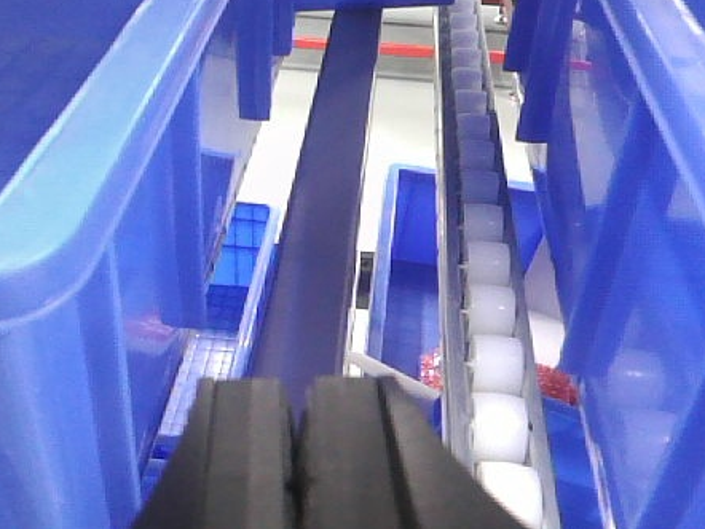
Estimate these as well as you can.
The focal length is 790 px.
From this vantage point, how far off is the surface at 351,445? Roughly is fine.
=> 10 cm.
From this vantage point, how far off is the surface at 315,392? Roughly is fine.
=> 11 cm.
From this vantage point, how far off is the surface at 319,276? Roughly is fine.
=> 37 cm.
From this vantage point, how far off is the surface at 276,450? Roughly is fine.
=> 10 cm.
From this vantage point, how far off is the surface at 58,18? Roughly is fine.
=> 58 cm.
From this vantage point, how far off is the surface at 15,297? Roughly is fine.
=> 14 cm.
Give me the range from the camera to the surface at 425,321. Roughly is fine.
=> 113 cm.
